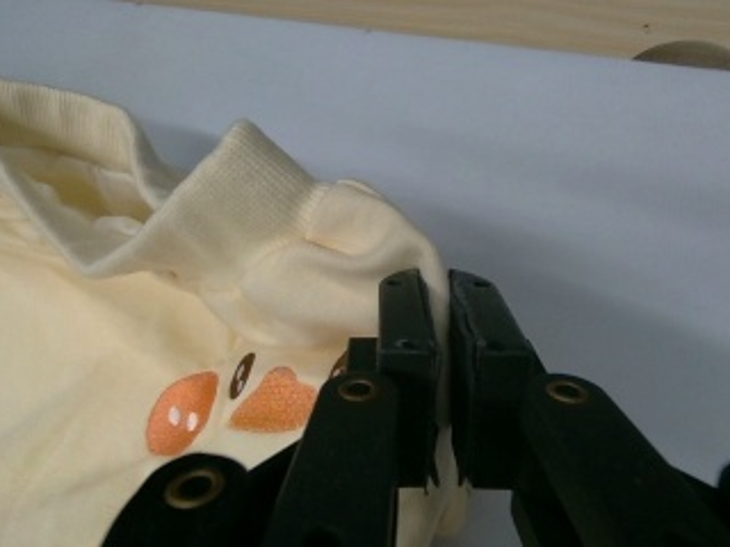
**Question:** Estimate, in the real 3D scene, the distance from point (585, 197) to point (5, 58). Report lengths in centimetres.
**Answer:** They're about 44.5 cm apart.

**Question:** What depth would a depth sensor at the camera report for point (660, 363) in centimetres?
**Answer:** I'd say 14.7 cm.

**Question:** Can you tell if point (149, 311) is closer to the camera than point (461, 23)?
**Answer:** yes

